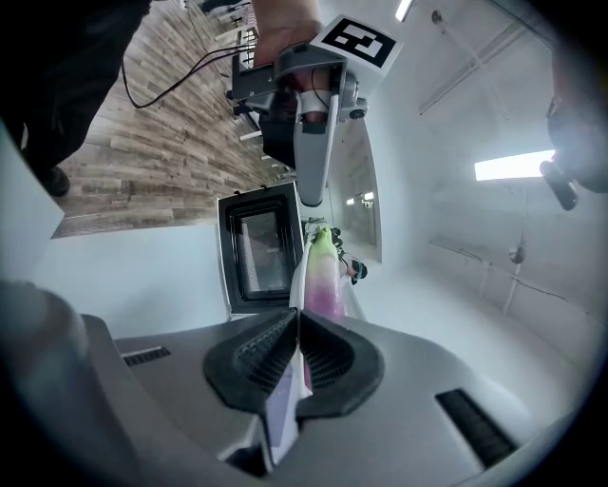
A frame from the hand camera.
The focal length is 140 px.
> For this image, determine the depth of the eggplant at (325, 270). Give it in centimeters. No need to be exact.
Maybe 13 cm.
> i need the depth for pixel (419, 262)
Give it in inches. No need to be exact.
Somewhere near 92 in.
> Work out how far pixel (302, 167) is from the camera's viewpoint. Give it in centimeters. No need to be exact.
It's about 13 cm away.
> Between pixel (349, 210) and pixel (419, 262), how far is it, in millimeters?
Approximately 2524 mm.
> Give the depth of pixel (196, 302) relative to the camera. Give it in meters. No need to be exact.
Close to 0.28 m.
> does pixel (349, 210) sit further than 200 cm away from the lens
yes
